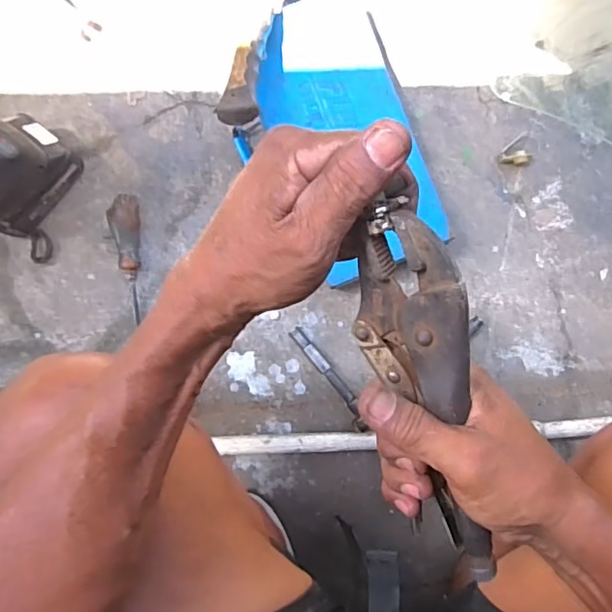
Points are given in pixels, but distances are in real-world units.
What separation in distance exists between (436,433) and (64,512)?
188mm

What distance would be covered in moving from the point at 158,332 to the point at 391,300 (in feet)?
0.381

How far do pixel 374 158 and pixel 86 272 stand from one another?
0.519m

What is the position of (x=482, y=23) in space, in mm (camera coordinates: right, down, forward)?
(216, -336, 651)

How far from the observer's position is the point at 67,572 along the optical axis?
11.47 inches

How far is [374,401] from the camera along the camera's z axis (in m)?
0.277

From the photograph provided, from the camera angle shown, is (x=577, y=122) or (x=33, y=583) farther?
(x=577, y=122)

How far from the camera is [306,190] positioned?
248 mm

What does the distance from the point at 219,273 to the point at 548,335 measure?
1.657 ft

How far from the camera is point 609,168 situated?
640 mm

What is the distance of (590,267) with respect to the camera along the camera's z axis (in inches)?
25.10

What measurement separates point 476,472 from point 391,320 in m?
0.087

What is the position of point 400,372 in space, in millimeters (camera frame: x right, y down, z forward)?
(54, 36, 295)

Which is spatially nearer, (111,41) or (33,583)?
(33,583)

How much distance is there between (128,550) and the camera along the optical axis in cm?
31.2

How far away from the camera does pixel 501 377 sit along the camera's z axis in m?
0.647

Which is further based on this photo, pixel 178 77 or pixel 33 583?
pixel 178 77

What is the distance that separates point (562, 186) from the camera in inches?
25.34

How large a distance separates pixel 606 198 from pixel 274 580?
1.842 feet

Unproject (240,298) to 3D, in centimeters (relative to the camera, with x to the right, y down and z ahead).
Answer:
(-2.8, -0.3, 27.3)

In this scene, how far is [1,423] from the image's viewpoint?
1.180 feet
